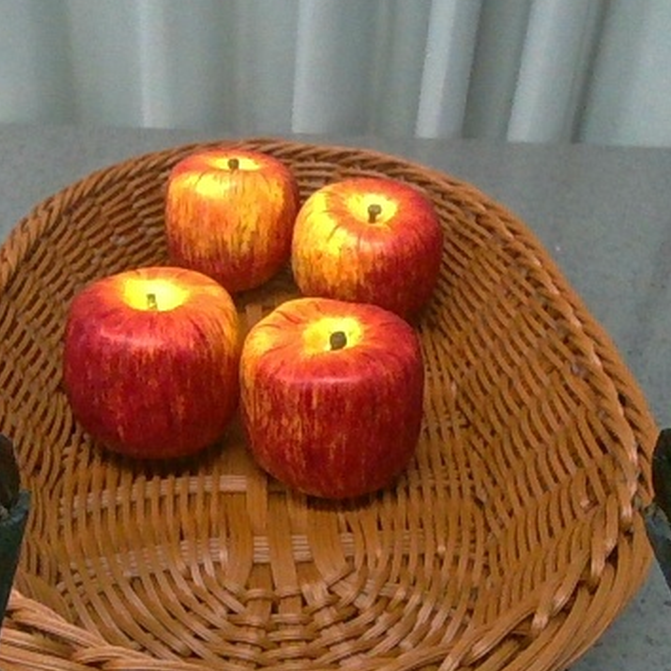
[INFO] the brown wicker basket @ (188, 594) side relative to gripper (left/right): left
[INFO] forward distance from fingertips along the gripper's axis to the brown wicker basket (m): 0.082
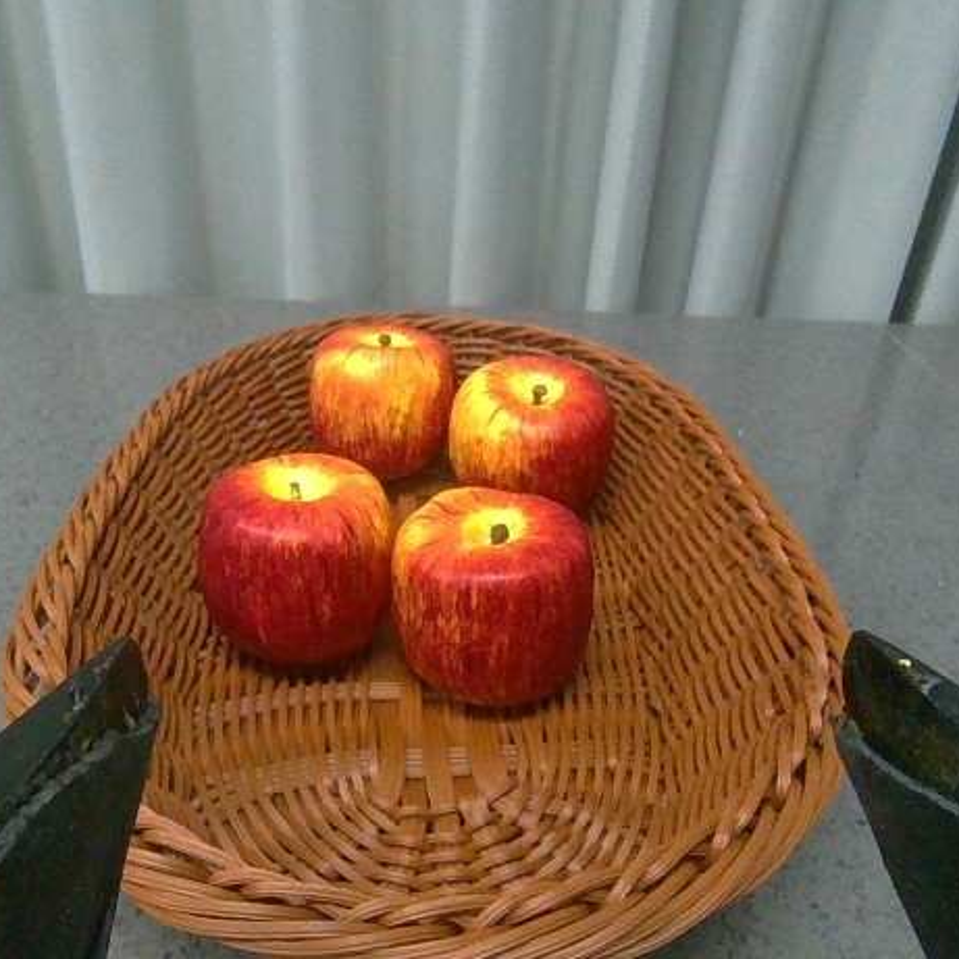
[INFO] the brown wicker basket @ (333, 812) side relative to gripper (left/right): left
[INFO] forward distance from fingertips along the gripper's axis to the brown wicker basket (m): 0.083
